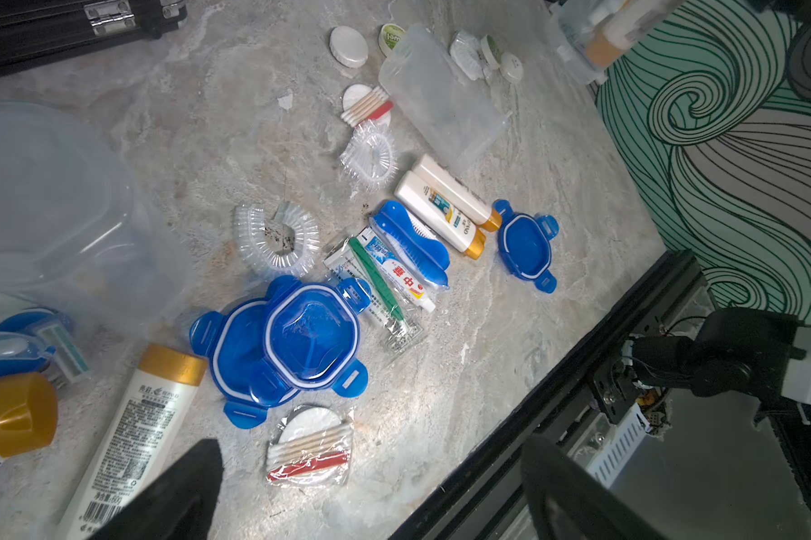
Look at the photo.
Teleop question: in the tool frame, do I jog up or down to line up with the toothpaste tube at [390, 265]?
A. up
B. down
B
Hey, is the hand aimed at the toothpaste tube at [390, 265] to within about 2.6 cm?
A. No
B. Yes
A
